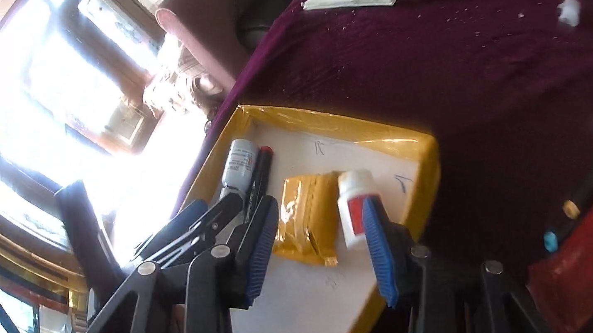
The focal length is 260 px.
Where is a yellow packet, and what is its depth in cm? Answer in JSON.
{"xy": [305, 220], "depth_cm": 17.4}
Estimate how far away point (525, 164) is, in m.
0.140
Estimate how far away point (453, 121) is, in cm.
18.7
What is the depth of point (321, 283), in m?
0.169
